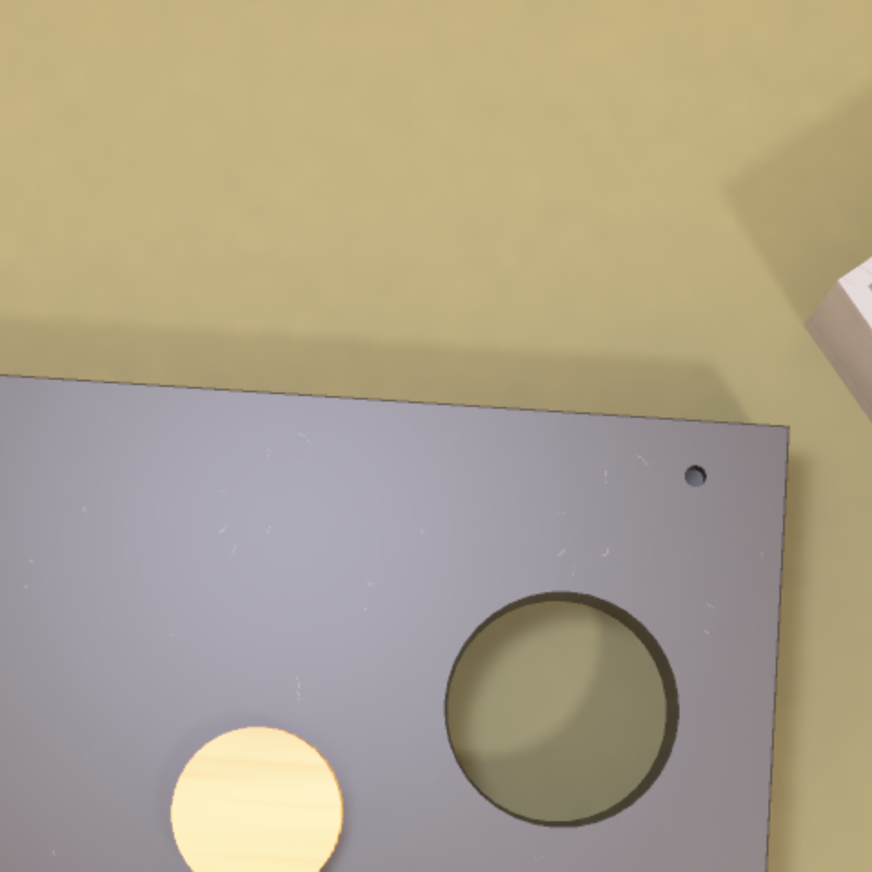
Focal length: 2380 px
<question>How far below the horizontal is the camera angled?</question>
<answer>83 degrees</answer>
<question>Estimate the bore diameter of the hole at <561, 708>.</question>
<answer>5.3 cm</answer>
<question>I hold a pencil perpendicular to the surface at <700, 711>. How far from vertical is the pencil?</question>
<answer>0 degrees</answer>
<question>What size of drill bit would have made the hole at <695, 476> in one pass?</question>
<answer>0.5 cm</answer>
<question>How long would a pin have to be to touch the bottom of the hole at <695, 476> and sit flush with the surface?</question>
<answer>0.8 cm</answer>
